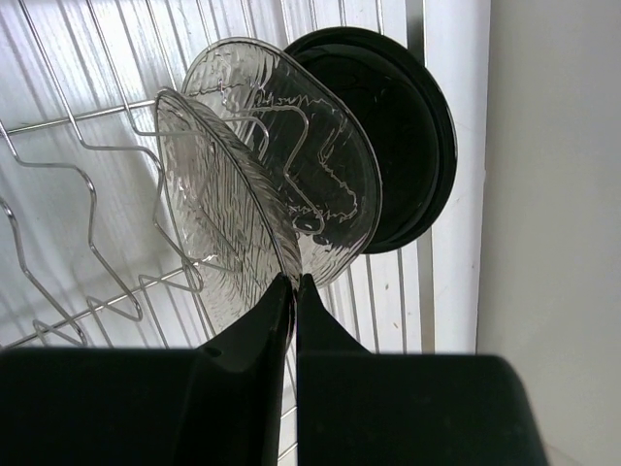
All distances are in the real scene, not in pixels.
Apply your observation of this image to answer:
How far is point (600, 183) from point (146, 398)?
551 mm

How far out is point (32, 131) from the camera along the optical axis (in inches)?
8.36

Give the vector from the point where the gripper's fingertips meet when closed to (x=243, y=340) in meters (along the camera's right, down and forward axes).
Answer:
(-0.008, 0.005, -0.068)

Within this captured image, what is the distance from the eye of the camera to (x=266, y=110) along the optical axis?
0.655ft

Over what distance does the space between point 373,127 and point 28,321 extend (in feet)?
0.81

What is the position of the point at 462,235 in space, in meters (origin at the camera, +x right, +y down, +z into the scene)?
(0.219, -0.005, 0.548)

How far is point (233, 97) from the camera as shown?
0.682 feet

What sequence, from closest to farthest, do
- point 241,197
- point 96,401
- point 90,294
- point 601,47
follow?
point 96,401, point 241,197, point 90,294, point 601,47

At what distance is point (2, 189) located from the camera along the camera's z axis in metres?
0.21

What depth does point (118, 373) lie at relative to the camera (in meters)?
0.03

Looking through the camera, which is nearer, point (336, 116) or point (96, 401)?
point (96, 401)

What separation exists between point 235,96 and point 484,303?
0.59 m

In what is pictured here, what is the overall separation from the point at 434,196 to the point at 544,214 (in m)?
0.37

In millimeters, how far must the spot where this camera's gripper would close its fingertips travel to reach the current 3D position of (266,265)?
14

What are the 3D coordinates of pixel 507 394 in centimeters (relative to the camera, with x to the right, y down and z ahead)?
(1.6, 1.3, 3.1)

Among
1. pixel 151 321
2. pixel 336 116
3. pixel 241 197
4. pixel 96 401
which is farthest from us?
pixel 151 321

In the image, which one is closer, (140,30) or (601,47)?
(140,30)

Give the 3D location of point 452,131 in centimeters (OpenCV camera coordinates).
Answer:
(7.9, -6.0, 21.2)

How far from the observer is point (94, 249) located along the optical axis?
0.803ft

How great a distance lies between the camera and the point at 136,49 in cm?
23.5

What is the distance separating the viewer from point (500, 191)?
0.55 metres

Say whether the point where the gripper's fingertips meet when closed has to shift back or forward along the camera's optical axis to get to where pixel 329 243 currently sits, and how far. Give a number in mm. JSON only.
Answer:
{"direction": "forward", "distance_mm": 66}

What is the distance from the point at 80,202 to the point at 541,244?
0.56m

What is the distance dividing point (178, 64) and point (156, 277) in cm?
14.9

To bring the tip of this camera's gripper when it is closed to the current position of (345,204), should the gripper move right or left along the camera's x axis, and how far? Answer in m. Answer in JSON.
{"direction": "right", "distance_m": 0.025}

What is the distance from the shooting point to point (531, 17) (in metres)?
0.43

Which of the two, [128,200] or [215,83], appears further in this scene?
[128,200]
